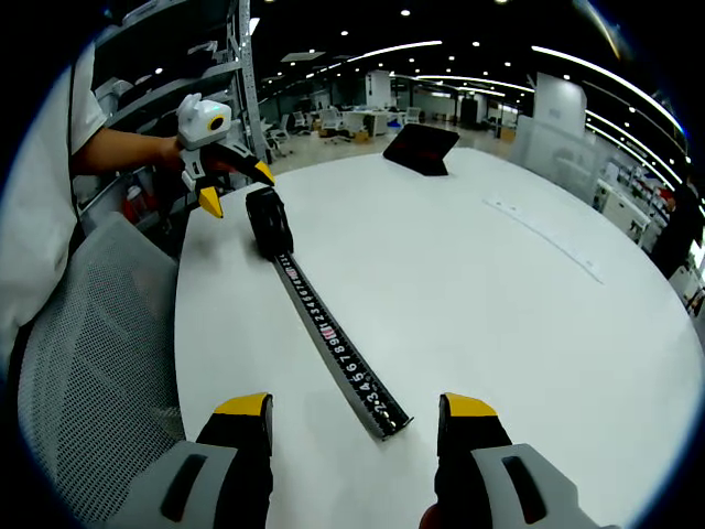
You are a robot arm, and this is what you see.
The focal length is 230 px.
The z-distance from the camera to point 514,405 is 15 cm.
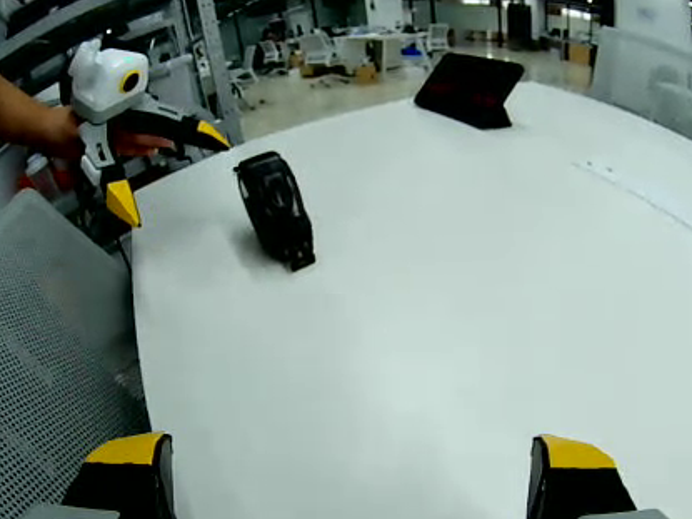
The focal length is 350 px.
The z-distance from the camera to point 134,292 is 31 cm.
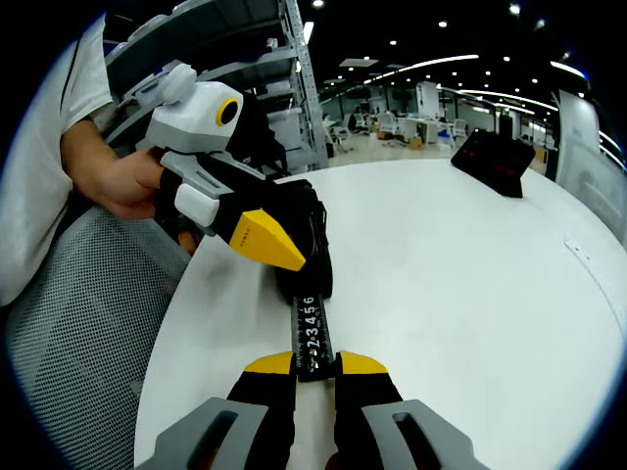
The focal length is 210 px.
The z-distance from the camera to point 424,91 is 366 cm.
